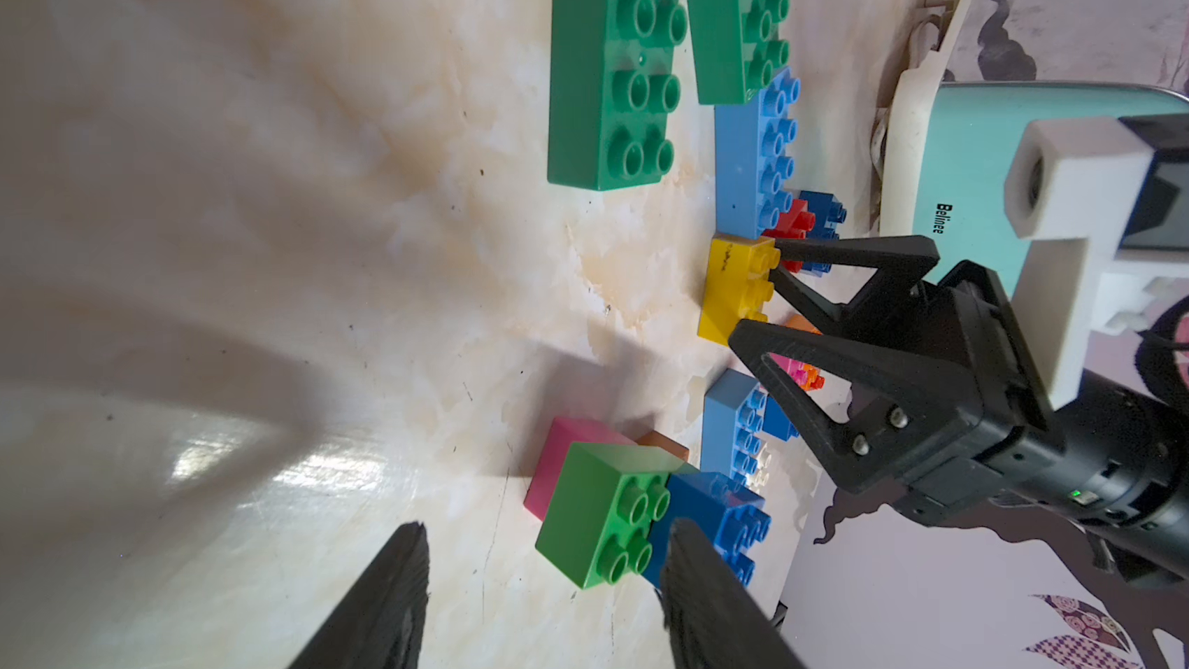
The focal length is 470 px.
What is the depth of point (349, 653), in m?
0.063
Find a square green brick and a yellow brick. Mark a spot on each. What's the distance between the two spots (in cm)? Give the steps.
Square green brick: pixel (613, 497), depth ~ 12.6 cm
Yellow brick: pixel (739, 290), depth ~ 21.8 cm
Gap across the image ~ 8.9 cm
Depth gap = 21.8 - 12.6 = 9.2 cm
Straight-line distance = sqrt(gap across the image**2 + depth gap**2) = sqrt(8.9**2 + 9.2**2) = 12.8 cm
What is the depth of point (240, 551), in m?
0.094
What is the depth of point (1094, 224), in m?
0.150
